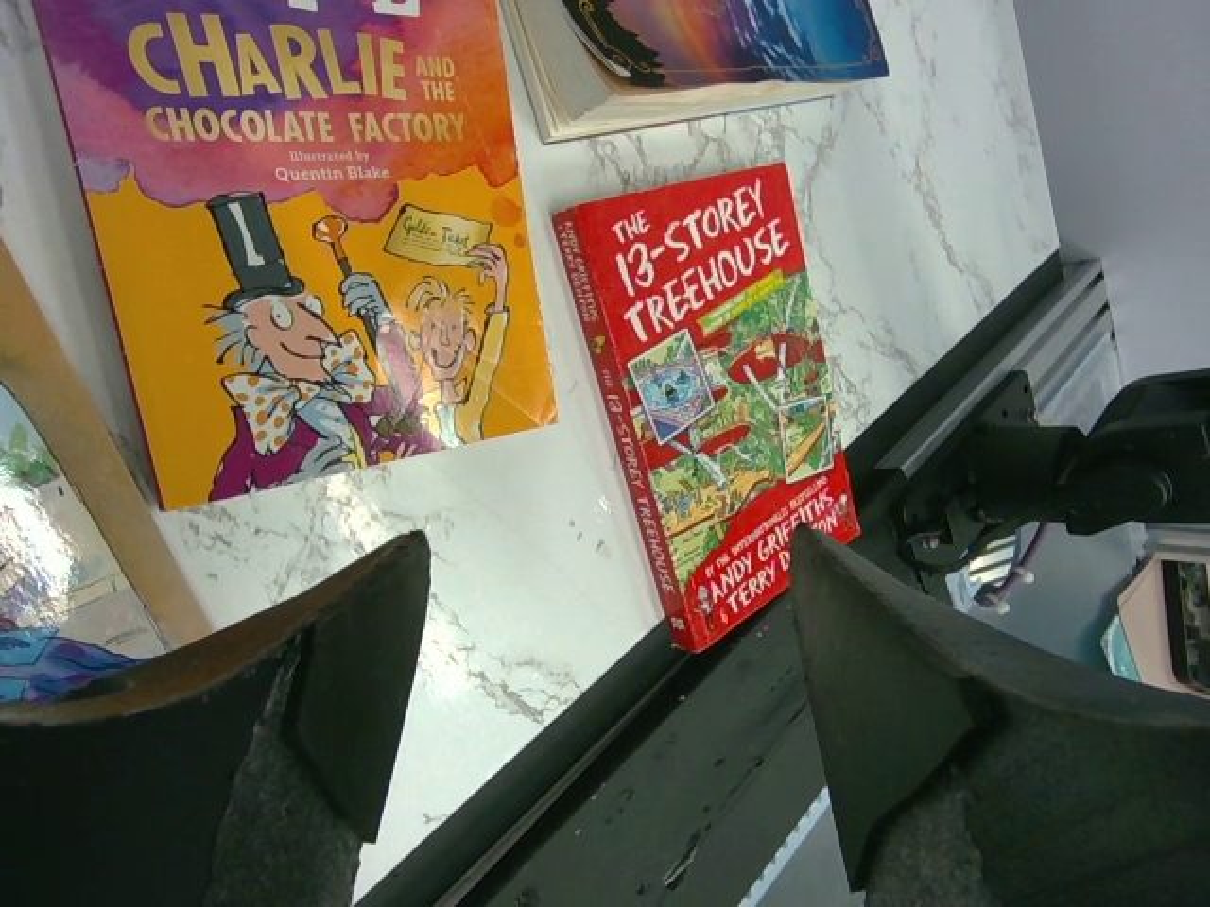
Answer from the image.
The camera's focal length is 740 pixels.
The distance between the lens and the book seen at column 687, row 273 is 13 in.
